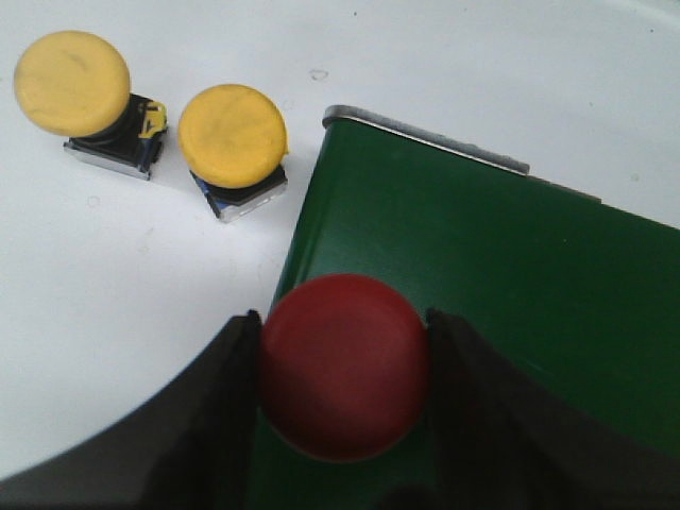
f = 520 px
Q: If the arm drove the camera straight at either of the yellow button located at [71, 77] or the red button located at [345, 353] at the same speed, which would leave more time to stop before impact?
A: The yellow button
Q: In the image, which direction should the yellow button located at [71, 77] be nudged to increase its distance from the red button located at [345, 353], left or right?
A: Left
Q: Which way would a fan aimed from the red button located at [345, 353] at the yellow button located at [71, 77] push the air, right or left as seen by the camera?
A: Left
